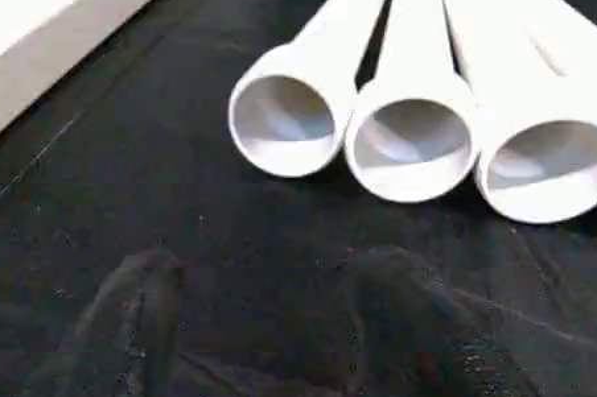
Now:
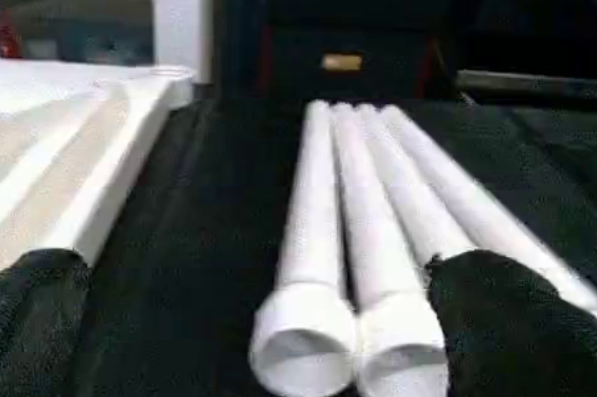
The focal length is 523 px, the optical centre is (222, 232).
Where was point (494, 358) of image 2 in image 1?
on the gripper
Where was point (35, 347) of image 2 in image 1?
on the gripper
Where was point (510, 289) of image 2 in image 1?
on the gripper
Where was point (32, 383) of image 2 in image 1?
on the gripper
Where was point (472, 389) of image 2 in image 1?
on the gripper
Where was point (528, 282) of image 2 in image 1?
on the gripper
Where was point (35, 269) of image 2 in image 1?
on the gripper
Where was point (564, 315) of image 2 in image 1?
on the gripper
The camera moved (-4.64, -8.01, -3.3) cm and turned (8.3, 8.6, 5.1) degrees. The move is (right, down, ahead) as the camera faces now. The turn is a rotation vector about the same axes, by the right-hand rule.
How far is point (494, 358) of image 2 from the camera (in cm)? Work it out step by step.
Match in image 1: it moves with the camera, so can't triangulate
Depth ≈ 8.0 cm
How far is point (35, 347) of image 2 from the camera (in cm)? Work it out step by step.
Match in image 1: it moves with the camera, so can't triangulate
Depth ≈ 7.7 cm
